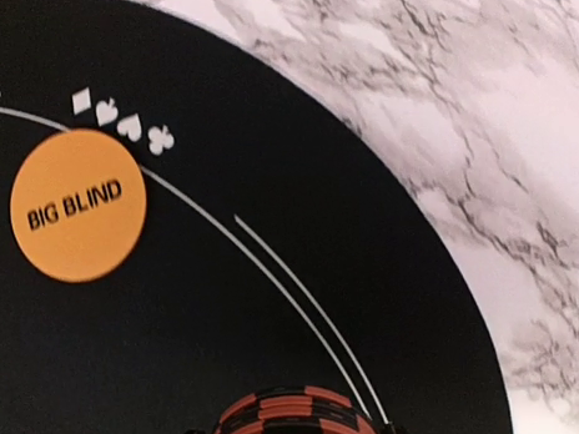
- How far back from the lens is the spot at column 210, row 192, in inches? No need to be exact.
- About 5 inches from the camera.
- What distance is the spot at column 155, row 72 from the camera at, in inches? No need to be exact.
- Looks like 5 inches.
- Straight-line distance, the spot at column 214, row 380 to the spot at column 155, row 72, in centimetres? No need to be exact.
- About 10 centimetres, straight-line.
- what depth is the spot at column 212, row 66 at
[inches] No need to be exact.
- Somewhere near 5 inches.
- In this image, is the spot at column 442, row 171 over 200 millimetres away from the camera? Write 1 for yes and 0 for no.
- 0
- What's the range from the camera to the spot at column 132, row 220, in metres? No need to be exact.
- Looks like 0.13 metres.
